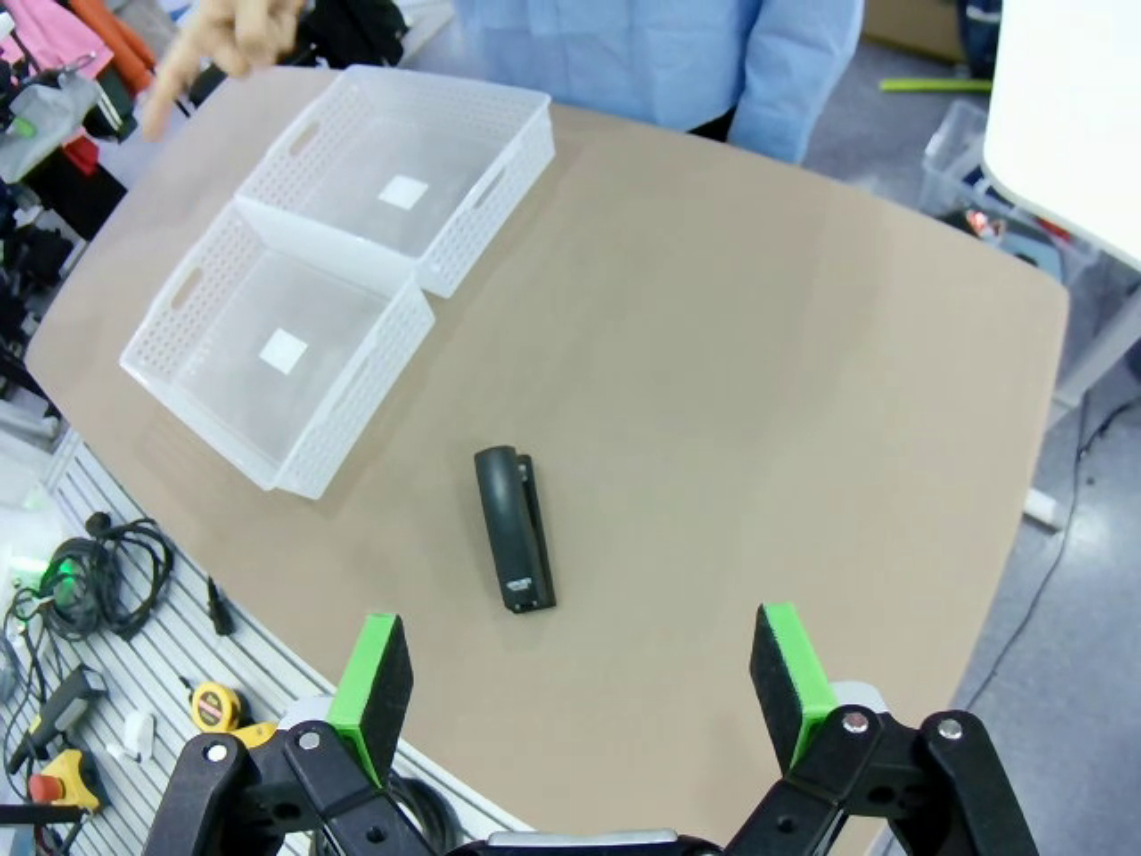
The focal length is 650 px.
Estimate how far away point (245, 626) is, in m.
0.65
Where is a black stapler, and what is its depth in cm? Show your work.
Location: (514, 528)
Opposite edges: (500, 447), (530, 610)
Size in pixels = √((530 - 500)² + (610 - 447)²) = 166 px
Actual size ≈ 11.6 cm
Distance from the camera = focal length · actual size / size in pixels = 650 · 11.6 / 166 = 45.4 cm
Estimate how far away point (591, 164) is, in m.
0.60
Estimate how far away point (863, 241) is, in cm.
50.8
